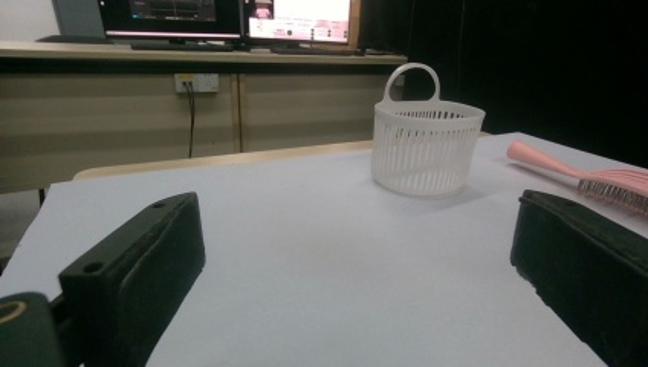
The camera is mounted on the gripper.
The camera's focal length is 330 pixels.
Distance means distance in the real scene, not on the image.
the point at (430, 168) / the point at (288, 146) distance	133.6 centimeters
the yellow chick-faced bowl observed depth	not in view
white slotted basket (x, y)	(425, 150)
